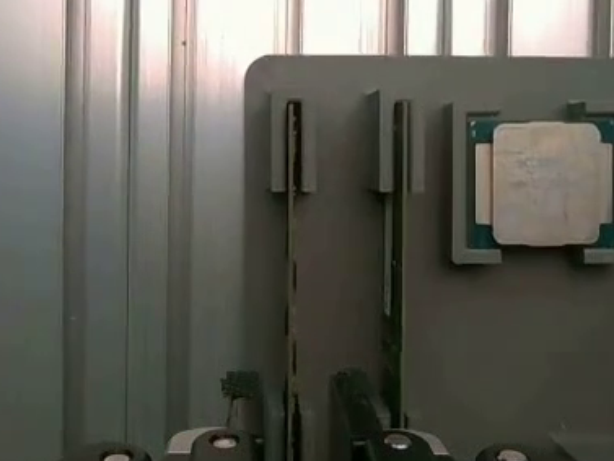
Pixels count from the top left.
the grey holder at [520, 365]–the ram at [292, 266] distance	3.7 in.
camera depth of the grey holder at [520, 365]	9.8 in.
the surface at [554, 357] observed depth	9.8 in.
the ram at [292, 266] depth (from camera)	9.2 in.
